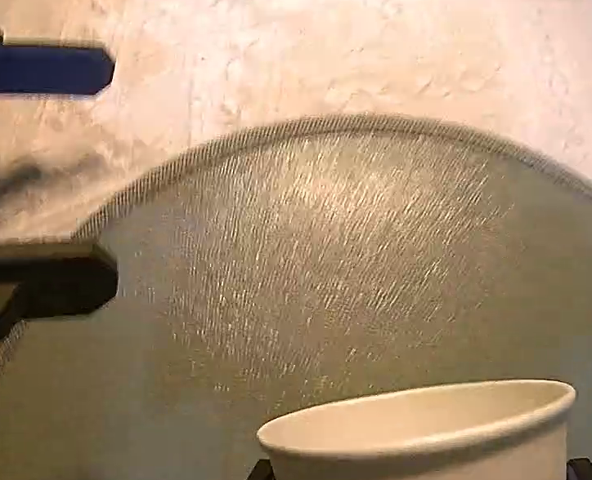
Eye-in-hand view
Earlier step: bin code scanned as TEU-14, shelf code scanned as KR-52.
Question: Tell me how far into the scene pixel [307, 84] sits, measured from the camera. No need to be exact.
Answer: Approx. 8 inches.

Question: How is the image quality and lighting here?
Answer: The image is somewhat soft and grainy, with warm light and a bright sheen near the middle.

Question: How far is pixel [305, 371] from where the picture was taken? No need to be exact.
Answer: Approx. 6 inches.

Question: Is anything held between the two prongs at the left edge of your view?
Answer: No, the gap between them looks empty.

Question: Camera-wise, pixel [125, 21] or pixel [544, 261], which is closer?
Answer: Pixel [544, 261].

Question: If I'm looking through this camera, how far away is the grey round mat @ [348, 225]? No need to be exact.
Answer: Approx. 7 inches.

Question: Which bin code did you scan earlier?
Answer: TEU-14

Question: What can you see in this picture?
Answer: A pale, open-topped cup or bowl is at the bottom in front of a grey round mat on a light mottled surface, with two prongs poking in from the left edge.

